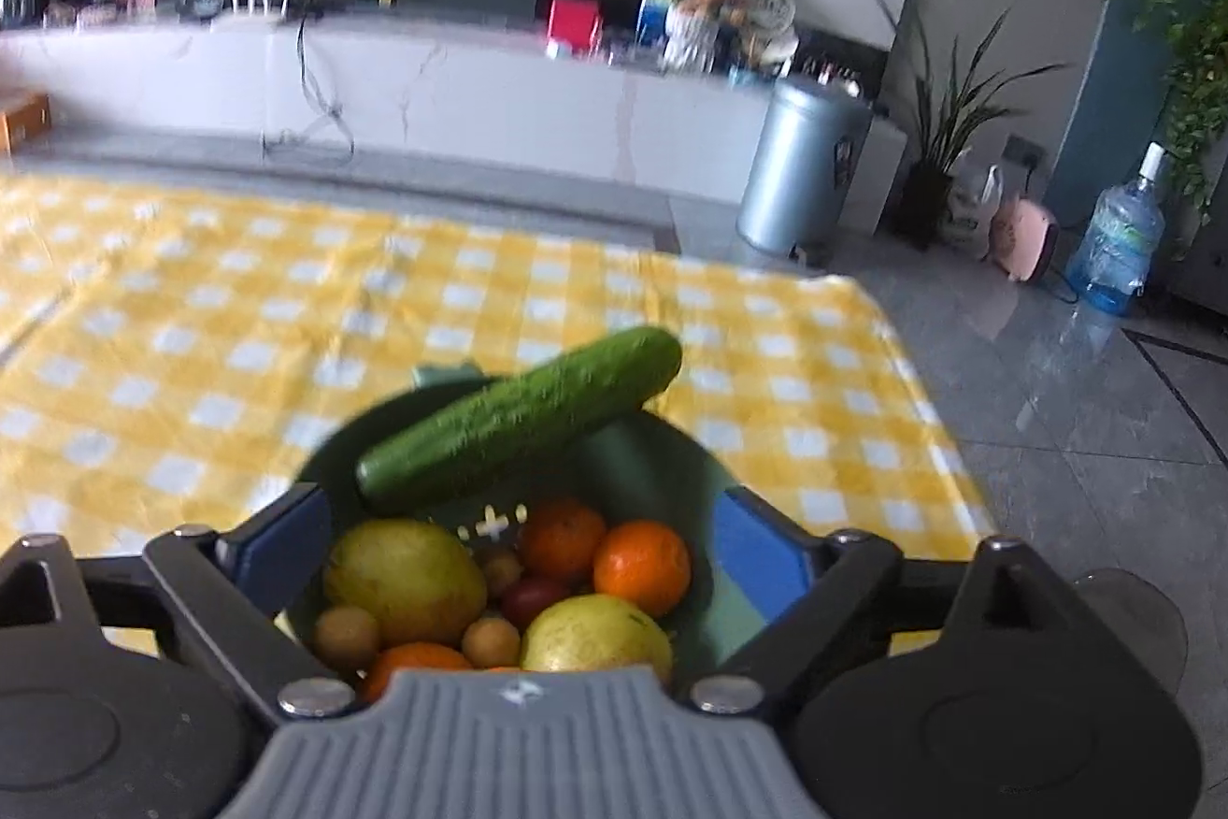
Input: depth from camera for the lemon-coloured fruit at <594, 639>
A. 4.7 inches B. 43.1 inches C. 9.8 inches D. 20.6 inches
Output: C
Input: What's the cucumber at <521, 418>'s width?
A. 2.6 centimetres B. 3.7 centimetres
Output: B
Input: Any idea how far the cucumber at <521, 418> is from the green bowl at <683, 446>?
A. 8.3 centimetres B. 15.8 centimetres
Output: A
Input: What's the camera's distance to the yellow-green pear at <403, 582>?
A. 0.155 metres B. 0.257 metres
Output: B
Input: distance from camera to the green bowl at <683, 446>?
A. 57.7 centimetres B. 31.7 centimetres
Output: B
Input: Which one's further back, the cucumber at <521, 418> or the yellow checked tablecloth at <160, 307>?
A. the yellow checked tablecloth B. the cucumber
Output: A
